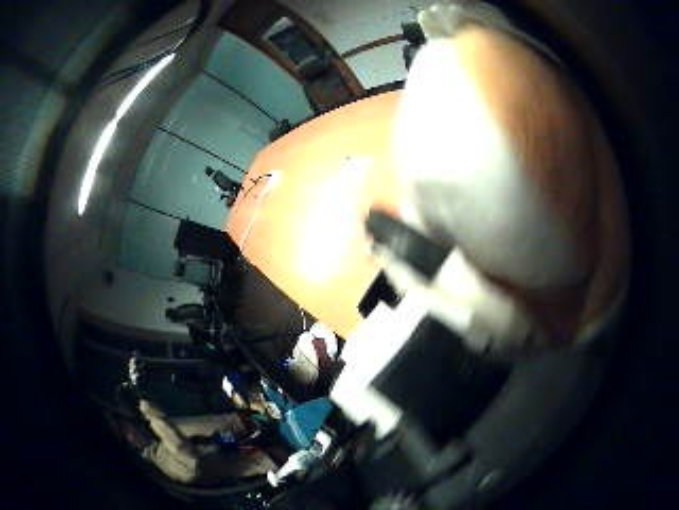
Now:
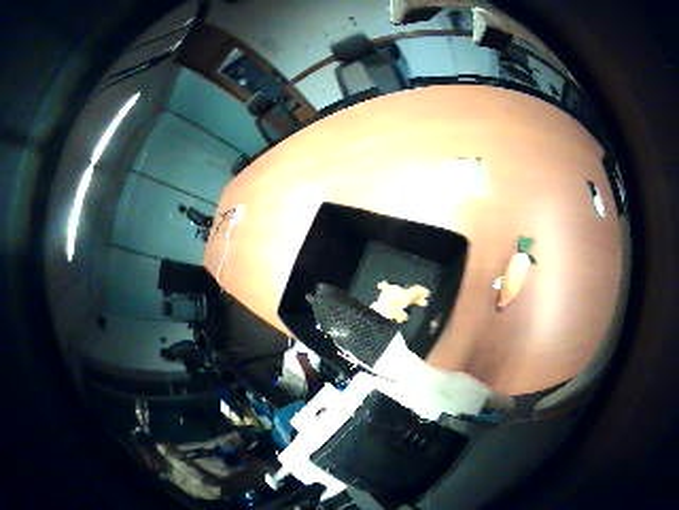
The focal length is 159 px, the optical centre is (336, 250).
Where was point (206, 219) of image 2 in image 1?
[233, 185]
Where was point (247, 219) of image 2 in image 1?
[282, 187]
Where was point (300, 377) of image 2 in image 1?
[313, 363]
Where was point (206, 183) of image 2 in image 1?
[238, 149]
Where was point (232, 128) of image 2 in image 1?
[271, 97]
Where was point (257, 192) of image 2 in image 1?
[300, 159]
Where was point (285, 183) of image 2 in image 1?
[337, 152]
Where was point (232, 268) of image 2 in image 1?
[258, 235]
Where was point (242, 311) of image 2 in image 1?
[260, 280]
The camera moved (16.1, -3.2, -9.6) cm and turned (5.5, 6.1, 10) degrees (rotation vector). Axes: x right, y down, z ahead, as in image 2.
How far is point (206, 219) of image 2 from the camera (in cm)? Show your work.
Same point in image 1: (233, 185)
Lens distortion: too large to triangulate
Depth ≈ 303.5 cm
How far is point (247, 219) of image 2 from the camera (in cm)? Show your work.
Same point in image 1: (282, 187)
Lens distortion: too large to triangulate
Depth ≈ 117.6 cm
